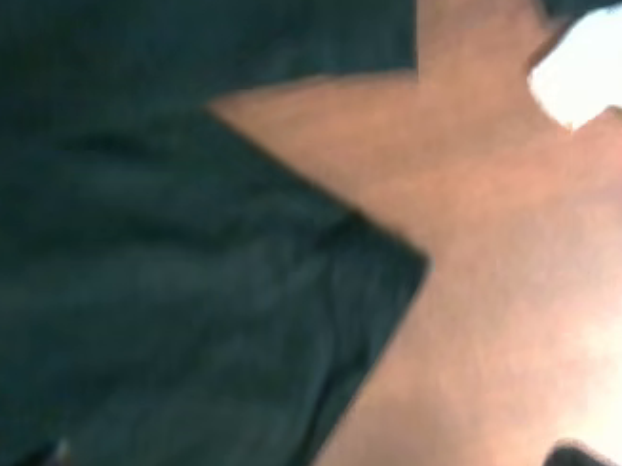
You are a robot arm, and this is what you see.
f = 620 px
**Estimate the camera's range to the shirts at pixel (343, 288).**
37.1 centimeters or so.

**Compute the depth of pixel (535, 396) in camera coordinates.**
That's 35.1 centimeters.

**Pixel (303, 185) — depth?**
Depth: 37.3 centimeters.

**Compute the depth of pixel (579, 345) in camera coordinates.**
34.4 centimeters, roughly.

